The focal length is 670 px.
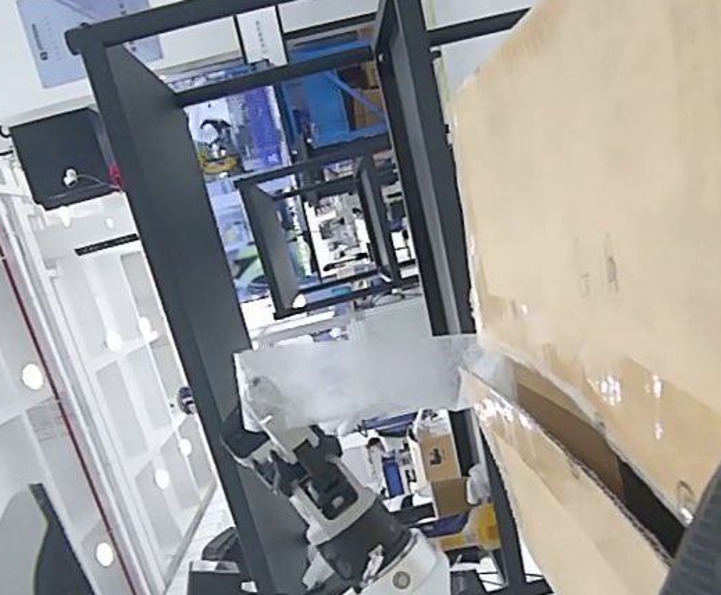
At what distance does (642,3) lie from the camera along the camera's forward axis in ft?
0.41

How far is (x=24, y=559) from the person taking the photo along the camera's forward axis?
0.307ft

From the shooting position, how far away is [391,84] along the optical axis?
43.65 inches

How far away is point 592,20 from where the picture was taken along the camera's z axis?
14.8 centimetres

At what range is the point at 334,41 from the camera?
4178mm

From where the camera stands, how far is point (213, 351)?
0.84 meters

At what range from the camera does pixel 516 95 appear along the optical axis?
21.6 centimetres
